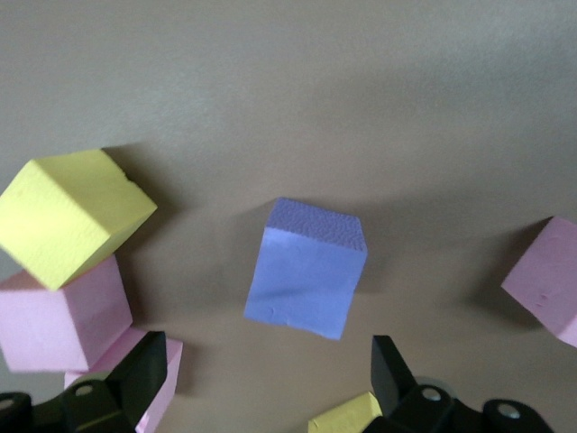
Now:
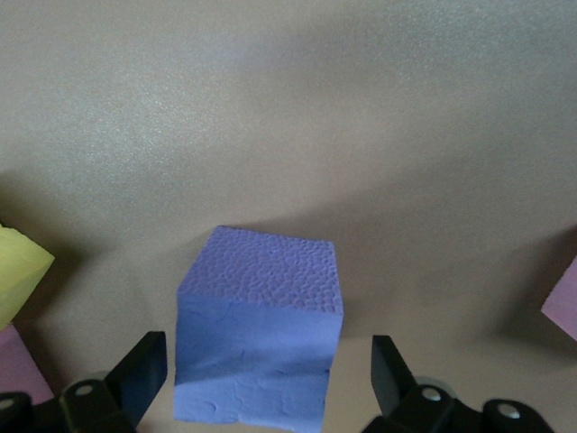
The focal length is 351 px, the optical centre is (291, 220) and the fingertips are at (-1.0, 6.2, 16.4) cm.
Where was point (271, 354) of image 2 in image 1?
[317, 276]
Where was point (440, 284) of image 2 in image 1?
[431, 257]
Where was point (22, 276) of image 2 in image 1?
[131, 218]
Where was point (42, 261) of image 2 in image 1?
[148, 208]
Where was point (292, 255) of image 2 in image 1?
[332, 220]
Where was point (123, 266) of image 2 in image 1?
[205, 219]
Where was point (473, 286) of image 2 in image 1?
[454, 262]
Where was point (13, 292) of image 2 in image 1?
[121, 229]
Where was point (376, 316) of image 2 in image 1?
[384, 276]
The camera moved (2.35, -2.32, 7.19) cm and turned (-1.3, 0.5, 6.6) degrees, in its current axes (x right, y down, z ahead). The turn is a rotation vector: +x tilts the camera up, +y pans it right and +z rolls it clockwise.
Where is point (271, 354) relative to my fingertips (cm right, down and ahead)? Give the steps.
In image 1: (317, 276)
Lens distortion: small
With the camera's turn undone = (317, 276) rotated by (1.3, -0.5, -6.6) degrees = (320, 265)
Parallax in y = 265 - 354 = -89 px
Pixels from centre = 265 - 220 = 45 px
Depth = (focal length · move down - pixels from centre · move ahead) / parallax = (351 · (-2.32) - 45 · 7.19) / (-89) = (-814.32 - 323.55) / (-89) = -1137.87 / (-89) = 12.8 cm
Right of the camera = (x - centre x) · depth / focal length = (271 - 291) · 12.8 / 351 = -0.7 cm
Down from the camera = (y - centre y) · depth / focal length = (354 - 220) · 12.8 / 351 = 4.9 cm
From the fingertips = (right, down, depth) - fingertips = (-0.7, 4.9, 12.8) - (-1.0, 6.2, 16.4) = (0.3, -1.3, -3.6) cm
Between the fingers? maybe
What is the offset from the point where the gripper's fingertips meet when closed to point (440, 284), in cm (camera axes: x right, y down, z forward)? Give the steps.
In image 1: (431, 257)
Lens distortion: small
With the camera's turn undone = (431, 257) rotated by (1.3, -0.5, -6.6) degrees = (430, 233)
Parallax in y = 233 - 284 = -51 px
Pixels from centre = 233 - 220 = 13 px
Depth = (focal length · move down - pixels from centre · move ahead) / parallax = (351 · (-2.32) - 13 · 7.19) / (-51) = (-814.32 - 93.47) / (-51) = -907.79 / (-51) = 17.8 cm
Right of the camera = (x - centre x) · depth / focal length = (440 - 291) · 17.8 / 351 = 7.6 cm
Down from the camera = (y - centre y) · depth / focal length = (284 - 220) · 17.8 / 351 = 3.2 cm
From the fingertips = (right, down, depth) - fingertips = (7.6, 3.2, 17.8) - (-1.0, 6.2, 16.4) = (8.6, -3.0, 1.4) cm
Between the fingers? no
